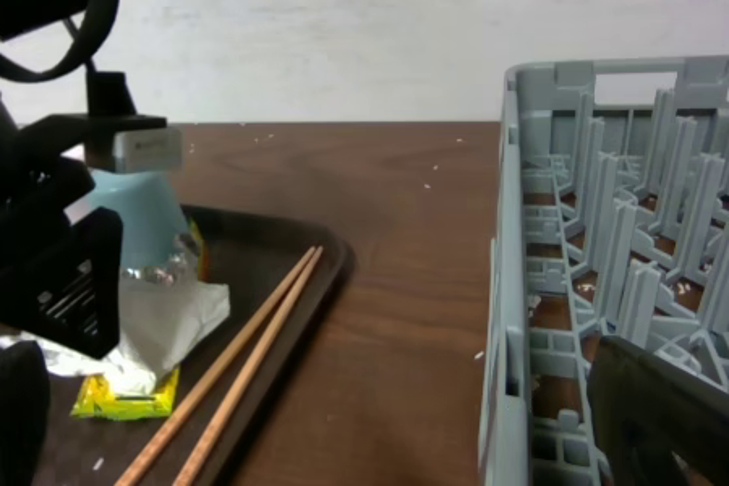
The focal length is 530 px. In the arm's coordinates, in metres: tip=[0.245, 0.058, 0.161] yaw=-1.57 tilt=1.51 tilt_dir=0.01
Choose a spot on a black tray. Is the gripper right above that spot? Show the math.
Black tray: pixel (256, 243)
Spot straight below the gripper: below the picture
Offset right in the picture: about -0.084 m
Offset up in the picture: about 0.297 m
Picture right, in the arm's axes = (cos(yaw), sin(yaw)) = (cos(-1.57), sin(-1.57)) = (0.001, -1.000)
Picture up, in the arm's axes = (-sin(yaw), cos(yaw)) = (1.000, 0.001)
Move = offset right * picture right + offset up * picture up = -0.084 * (0.001, -1.000) + 0.297 * (1.000, 0.001) = (0.297, 0.084) m
Goal = tip + move = (0.245, 0.058) + (0.297, 0.084) = (0.542, 0.142) m
Length of the move = sqrt(0.297^2 + 0.084^2) = 0.309 m
Lined up (within 0.02 m)? 0.309 >= 0.02, so no
